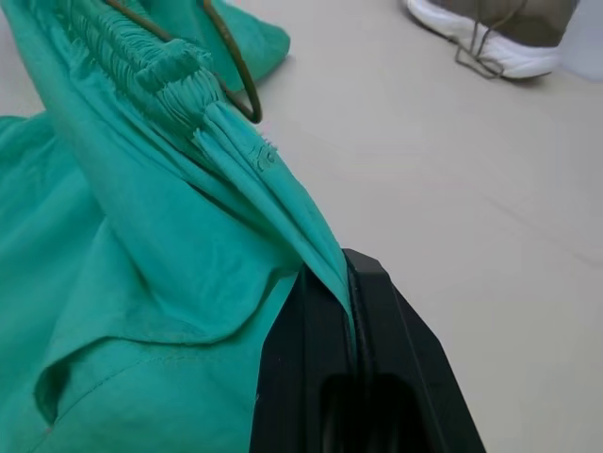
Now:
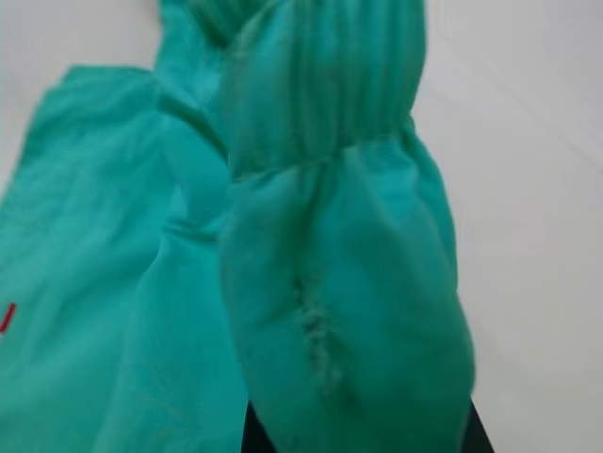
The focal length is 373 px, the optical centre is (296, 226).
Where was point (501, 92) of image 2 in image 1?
[326, 99]
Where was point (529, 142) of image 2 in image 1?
[351, 131]
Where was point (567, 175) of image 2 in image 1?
[382, 150]
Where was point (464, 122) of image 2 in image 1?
[299, 123]
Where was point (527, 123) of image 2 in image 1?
[348, 118]
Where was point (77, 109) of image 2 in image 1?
out of view
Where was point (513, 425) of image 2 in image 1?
hidden
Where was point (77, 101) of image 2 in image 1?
out of view
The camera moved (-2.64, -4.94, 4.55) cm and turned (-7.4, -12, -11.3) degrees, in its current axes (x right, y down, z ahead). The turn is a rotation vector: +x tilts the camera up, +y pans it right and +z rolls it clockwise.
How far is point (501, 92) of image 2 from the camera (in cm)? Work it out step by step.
Match in image 1: (326, 99)
Lens distortion: small
Corrected for the turn = (326, 99) rotated by (7.4, 12, 11.3) degrees = (443, 52)
Disparity in x = 443 - 501 = -58 px
Pixels from centre = 443 - 296 = 147 px
Depth = (focal length * move right - pixels from centre * move ahead) / disparity = (373 * (-2.64) - 147 * 4.55) / (-58) = (-984.72 - 668.85) / (-58) = -1653.57 / (-58) = 28.5 cm
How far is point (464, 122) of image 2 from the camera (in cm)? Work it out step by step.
Match in image 1: (299, 123)
Lens distortion: small
Corrected for the turn = (299, 123) rotated by (7.4, 12, 11.3) degrees = (407, 76)
Disparity in x = 407 - 464 = -57 px
Pixels from centre = 407 - 296 = 111 px
Depth = (focal length * move right - pixels from centre * move ahead) / disparity = (373 * (-2.64) - 111 * 4.55) / (-57) = (-984.72 - 505.05) / (-57) = -1489.77 / (-57) = 26.1 cm
